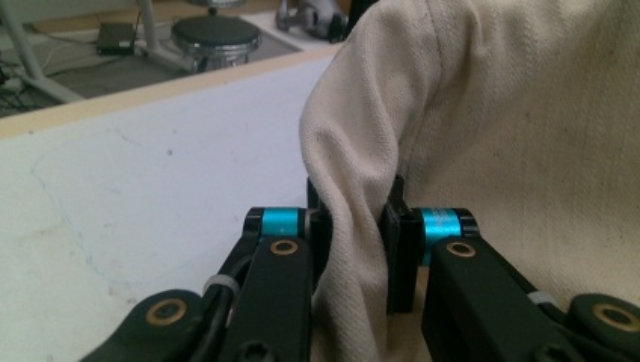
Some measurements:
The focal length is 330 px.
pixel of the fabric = (482, 151)
